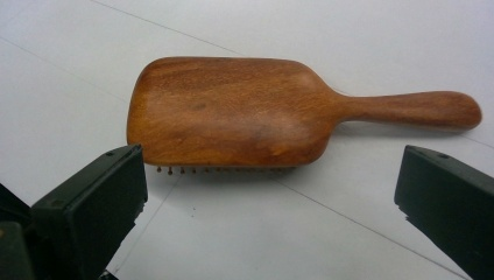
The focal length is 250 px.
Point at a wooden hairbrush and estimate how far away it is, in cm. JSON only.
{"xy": [233, 110], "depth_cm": 15.8}
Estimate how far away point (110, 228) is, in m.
0.07
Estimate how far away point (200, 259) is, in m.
0.17
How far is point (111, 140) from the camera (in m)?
0.21
